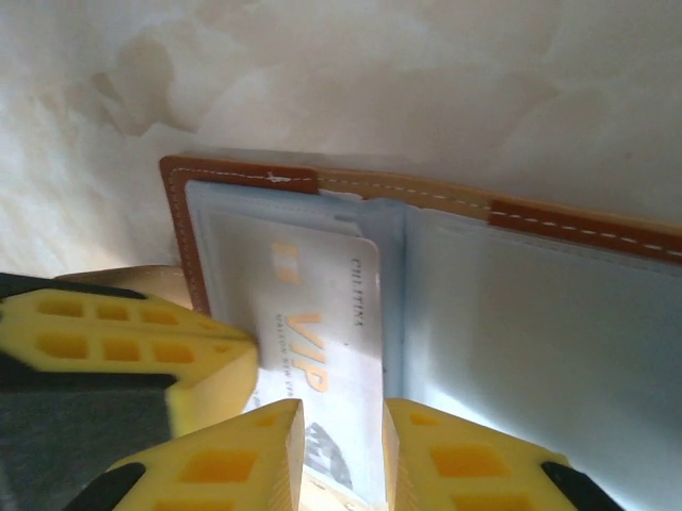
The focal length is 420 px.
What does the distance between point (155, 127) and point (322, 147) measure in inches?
2.43

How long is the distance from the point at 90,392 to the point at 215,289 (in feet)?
0.182

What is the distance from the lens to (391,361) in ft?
0.355

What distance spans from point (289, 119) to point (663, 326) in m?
0.093

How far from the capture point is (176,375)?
3.77 inches

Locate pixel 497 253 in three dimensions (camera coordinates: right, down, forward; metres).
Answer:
(0.034, -0.001, 0.090)

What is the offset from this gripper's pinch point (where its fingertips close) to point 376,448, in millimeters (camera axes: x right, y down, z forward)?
(9, 18, 25)

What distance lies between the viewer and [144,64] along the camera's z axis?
12.2cm

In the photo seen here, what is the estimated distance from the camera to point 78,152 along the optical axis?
0.157m

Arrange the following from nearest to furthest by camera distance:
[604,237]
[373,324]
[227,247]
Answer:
[604,237], [373,324], [227,247]

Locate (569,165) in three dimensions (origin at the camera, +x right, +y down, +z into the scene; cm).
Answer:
(4.3, -1.8, 7.8)

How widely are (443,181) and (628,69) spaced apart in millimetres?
37

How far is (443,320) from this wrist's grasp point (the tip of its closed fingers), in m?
0.033

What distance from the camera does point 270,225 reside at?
10.7 centimetres

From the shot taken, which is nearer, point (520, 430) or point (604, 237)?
point (604, 237)

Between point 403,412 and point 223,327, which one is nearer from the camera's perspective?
point 403,412

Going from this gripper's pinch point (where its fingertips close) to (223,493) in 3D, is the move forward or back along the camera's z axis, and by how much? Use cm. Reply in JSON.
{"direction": "back", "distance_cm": 3.6}

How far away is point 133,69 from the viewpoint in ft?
0.409

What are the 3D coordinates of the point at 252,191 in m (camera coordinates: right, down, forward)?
(-0.024, -0.019, 0.113)

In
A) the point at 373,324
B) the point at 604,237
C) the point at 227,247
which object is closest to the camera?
the point at 604,237

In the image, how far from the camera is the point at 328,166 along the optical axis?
105 mm

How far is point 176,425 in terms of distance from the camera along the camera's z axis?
0.308ft

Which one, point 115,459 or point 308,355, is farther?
point 308,355

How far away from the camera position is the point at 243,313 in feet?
0.417

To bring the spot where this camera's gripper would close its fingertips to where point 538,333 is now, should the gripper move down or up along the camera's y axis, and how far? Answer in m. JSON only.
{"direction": "up", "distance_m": 0.019}

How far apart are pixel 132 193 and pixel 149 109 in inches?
1.41

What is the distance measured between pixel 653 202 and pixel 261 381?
4.43 inches
